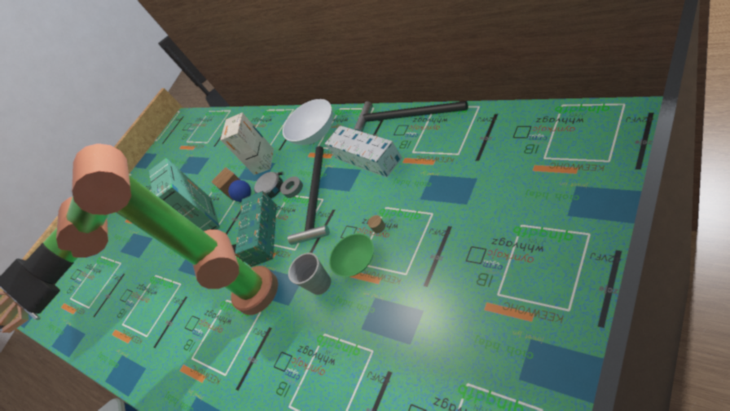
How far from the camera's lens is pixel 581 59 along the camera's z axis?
129.5 centimetres

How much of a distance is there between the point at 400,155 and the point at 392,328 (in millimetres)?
475

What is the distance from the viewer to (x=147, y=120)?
2.00m

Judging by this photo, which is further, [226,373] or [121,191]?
[226,373]

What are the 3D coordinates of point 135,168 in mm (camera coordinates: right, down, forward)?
(-917, -148, 1963)

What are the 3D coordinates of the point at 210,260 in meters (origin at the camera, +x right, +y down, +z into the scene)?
(-0.332, 0.118, 1.057)

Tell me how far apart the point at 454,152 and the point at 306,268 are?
1.516 feet

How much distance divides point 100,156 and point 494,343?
31.09 inches

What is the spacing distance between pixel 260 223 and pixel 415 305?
1.635 feet

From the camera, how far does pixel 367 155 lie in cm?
126.0

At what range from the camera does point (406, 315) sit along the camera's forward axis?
1.01 meters

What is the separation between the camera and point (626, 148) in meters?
1.01

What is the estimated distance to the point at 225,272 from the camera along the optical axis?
3.587 feet

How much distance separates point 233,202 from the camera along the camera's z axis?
152.3 cm

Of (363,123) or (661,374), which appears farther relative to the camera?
(363,123)

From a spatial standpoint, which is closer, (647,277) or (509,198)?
(647,277)

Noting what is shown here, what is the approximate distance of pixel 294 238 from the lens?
4.152 feet
